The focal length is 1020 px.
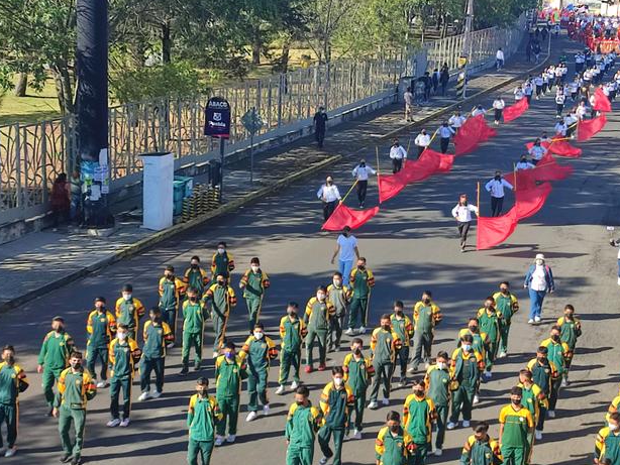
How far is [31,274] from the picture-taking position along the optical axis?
20597 millimetres

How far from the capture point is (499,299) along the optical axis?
53.9 feet

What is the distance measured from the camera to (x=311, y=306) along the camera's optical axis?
1557 centimetres

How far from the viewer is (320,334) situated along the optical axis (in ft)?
51.3

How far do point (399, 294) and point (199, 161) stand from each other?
1327 cm

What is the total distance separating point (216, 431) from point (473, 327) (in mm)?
4083

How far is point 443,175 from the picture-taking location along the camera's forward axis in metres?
32.7

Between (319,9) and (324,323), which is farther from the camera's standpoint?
(319,9)

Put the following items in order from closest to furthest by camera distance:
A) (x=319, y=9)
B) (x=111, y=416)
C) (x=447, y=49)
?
1. (x=111, y=416)
2. (x=319, y=9)
3. (x=447, y=49)

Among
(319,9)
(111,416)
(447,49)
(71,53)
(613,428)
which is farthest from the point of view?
(447,49)

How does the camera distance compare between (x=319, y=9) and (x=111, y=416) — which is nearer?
(x=111, y=416)

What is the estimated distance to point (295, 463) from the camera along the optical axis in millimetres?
11494

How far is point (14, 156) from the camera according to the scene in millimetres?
23390

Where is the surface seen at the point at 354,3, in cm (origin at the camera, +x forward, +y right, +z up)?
(5087, 223, 1135)

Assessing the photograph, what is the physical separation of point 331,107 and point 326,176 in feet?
36.2

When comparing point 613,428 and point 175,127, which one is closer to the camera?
point 613,428

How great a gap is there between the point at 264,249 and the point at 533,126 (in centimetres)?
2420

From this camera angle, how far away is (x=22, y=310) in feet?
61.6

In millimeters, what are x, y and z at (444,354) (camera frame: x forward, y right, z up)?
(13187, 1746, -1583)

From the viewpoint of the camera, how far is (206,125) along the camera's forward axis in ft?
91.6

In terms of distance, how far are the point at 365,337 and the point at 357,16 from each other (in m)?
35.9

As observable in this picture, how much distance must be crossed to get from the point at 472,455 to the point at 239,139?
2496 cm

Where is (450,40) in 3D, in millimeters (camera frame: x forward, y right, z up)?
(62043, 8530, 11611)
